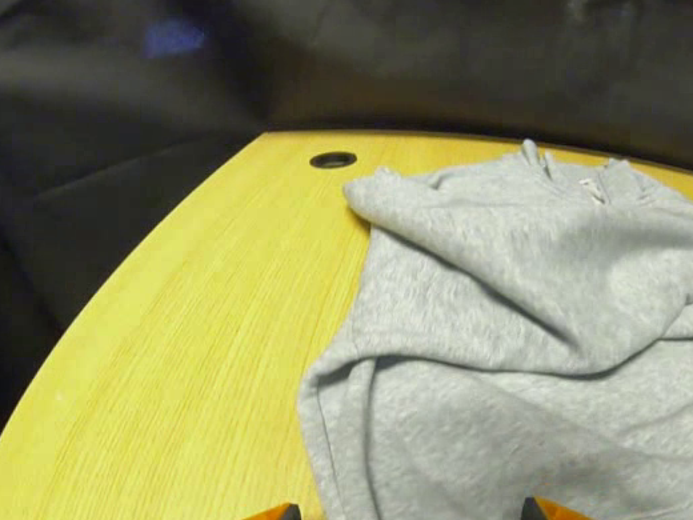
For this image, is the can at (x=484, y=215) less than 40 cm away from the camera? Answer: Not in view.
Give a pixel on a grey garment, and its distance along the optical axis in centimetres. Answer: (x=591, y=379), 18.5 cm
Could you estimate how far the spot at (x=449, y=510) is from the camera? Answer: 13.5 cm.
